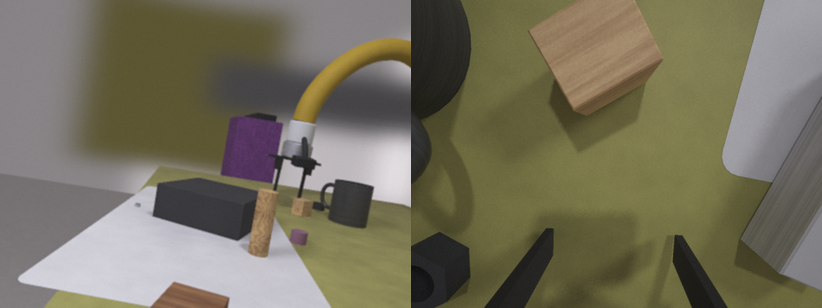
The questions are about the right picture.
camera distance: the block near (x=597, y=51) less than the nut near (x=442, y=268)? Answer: Yes.
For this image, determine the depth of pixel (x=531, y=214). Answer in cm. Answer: Roughly 11.3 centimeters.
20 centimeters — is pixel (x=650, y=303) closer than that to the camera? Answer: Yes.
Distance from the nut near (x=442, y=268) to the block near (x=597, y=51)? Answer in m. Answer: Roughly 0.125 meters.
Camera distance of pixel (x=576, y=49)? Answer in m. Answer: Roughly 0.066 meters.
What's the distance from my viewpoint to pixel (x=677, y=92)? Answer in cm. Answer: Roughly 10.5 centimeters.
